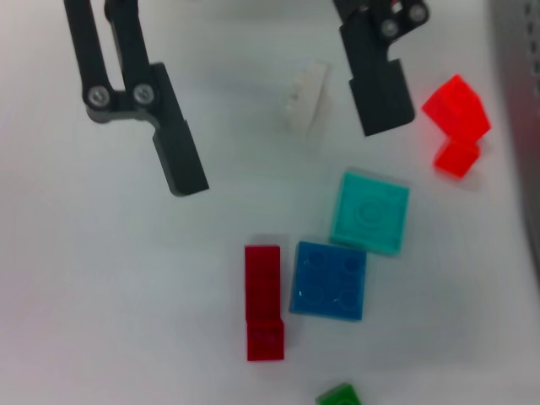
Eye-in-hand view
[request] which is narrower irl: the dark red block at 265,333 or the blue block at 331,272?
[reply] the dark red block
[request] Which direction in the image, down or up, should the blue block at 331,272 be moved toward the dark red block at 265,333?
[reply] down
